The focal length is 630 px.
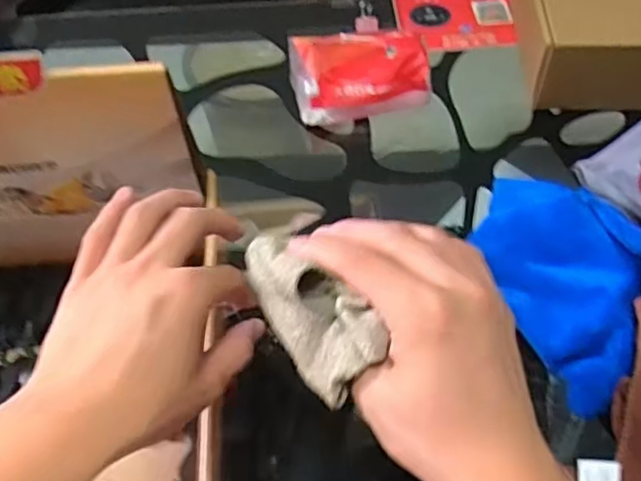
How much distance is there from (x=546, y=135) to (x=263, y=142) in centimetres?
66.1

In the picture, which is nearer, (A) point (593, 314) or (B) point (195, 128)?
(A) point (593, 314)

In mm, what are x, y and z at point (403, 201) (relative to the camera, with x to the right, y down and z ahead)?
(113, -53, 867)

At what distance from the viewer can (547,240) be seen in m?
0.506

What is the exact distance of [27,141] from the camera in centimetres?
42.2

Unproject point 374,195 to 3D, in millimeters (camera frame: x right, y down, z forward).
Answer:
(73, -61, 867)

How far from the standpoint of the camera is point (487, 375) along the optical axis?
26.0 centimetres

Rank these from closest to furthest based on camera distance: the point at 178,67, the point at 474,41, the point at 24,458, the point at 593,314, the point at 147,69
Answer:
the point at 24,458 → the point at 147,69 → the point at 593,314 → the point at 474,41 → the point at 178,67

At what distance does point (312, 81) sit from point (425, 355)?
0.482 metres

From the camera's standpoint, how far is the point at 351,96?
0.695 metres

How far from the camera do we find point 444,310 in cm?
25.7

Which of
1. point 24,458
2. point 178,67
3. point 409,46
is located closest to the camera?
point 24,458

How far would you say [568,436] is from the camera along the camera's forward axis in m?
0.729

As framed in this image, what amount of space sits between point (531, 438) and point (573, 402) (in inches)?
8.87

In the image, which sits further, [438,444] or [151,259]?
[151,259]

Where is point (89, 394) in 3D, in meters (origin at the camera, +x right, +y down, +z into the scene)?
(-0.100, 0.067, 0.274)

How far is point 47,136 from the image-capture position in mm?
421

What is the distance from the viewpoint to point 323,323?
0.302 meters

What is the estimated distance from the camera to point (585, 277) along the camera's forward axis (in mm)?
476

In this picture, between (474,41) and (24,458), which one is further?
(474,41)

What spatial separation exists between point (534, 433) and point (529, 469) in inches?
0.77

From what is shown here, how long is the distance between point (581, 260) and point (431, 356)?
275mm

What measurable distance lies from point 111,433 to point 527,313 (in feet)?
1.095
